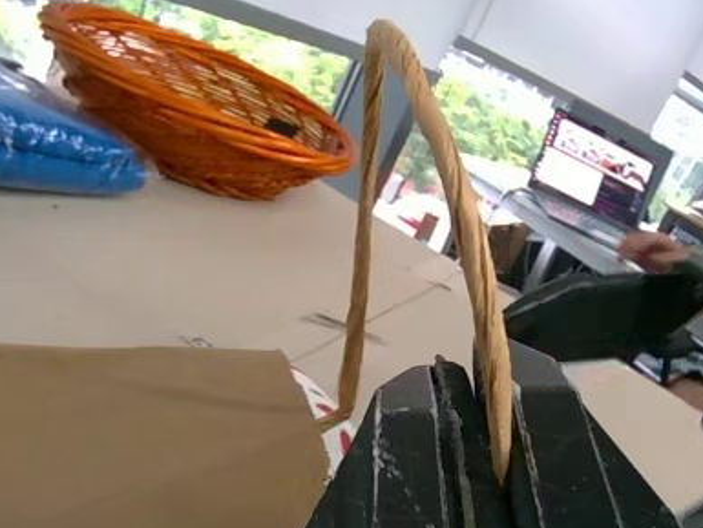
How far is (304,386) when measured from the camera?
383mm

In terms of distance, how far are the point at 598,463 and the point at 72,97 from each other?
1.912ft

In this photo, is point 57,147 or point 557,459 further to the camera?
point 57,147

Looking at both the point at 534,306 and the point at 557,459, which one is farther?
the point at 534,306

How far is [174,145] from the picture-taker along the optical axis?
0.55m

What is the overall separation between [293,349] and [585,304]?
0.25m

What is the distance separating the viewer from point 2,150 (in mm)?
425

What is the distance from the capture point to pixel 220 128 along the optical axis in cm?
52.6

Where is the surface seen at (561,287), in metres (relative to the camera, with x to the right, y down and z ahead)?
(0.056, 0.006, 0.192)

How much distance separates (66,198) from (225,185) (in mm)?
141

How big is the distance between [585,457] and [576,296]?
5.25 inches

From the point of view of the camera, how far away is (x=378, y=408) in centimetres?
7.2

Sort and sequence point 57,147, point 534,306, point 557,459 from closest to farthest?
1. point 557,459
2. point 534,306
3. point 57,147

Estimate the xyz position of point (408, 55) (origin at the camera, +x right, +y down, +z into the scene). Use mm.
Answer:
(8, -28, 101)

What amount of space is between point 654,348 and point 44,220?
0.36m

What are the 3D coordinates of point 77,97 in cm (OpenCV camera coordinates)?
(-20.8, -12.6, 57.5)

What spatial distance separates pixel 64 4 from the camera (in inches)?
24.19

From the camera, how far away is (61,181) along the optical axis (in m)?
0.47

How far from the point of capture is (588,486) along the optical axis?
2.41 inches

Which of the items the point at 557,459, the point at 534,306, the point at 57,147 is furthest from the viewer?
the point at 57,147

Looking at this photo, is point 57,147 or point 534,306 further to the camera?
point 57,147

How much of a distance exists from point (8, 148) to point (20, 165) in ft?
0.04

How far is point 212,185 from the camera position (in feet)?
1.94
